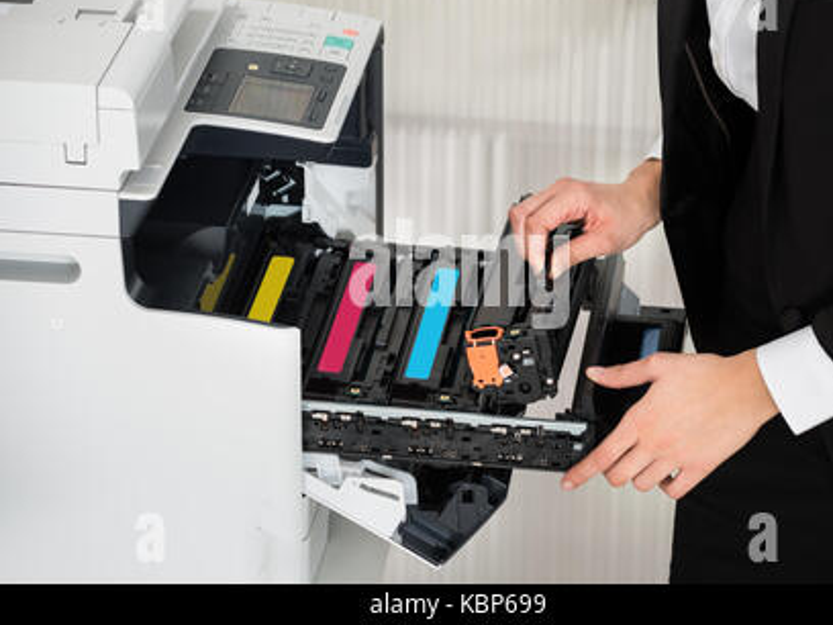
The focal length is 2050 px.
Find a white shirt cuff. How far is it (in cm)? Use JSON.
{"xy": [805, 380], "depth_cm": 170.3}
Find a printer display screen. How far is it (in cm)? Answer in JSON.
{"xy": [272, 99], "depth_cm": 192.4}
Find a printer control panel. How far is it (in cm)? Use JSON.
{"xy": [268, 88], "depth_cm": 193.7}
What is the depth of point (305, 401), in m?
1.84
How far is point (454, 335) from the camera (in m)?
1.96
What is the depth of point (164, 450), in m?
1.86
